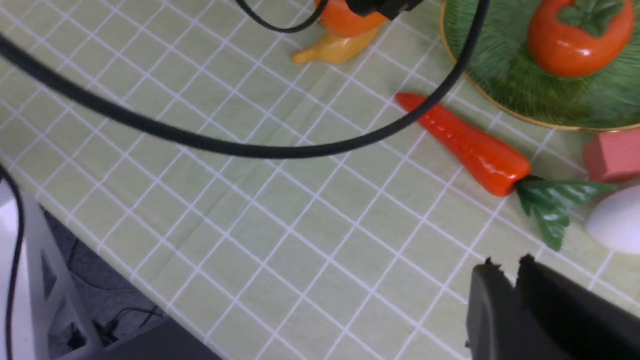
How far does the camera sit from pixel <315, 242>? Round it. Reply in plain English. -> Measured from the camera, pixel <315, 242> is 42 cm away.
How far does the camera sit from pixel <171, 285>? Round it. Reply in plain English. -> Measured from the camera, pixel <171, 285> is 43 cm away.
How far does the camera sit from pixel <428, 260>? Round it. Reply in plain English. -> Measured from the camera, pixel <428, 260> is 41 cm away.
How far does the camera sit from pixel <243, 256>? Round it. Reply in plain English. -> Measured from the camera, pixel <243, 256> is 43 cm away.
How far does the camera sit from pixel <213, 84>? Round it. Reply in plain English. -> Measured from the camera, pixel <213, 84> is 49 cm away.
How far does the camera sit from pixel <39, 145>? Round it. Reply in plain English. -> Measured from the camera, pixel <39, 145> is 50 cm away.
